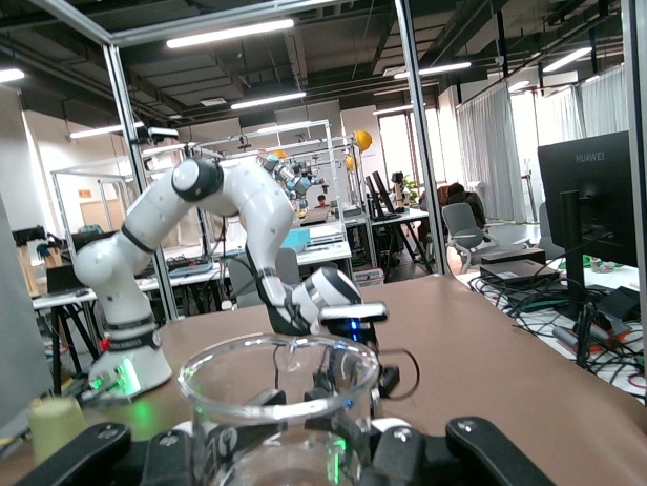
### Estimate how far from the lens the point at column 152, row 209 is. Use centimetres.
Depth: 93.2 centimetres.

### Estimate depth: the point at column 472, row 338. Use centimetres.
102.6 centimetres, roughly.

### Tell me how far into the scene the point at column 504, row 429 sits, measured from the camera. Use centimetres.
Its depth is about 65.3 centimetres.

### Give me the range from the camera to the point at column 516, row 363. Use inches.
Somewhere near 33.9 inches.

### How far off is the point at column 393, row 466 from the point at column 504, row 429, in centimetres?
Close to 66.4 centimetres.

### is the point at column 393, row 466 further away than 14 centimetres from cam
no

